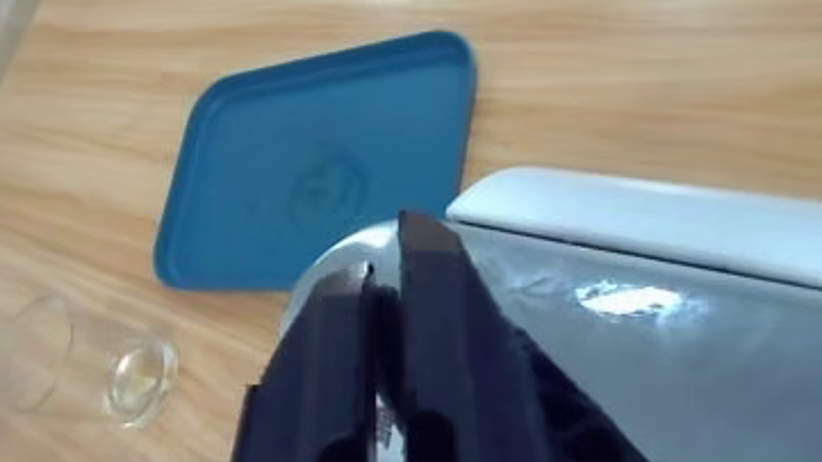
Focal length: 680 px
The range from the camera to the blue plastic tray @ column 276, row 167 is 43.8 cm.
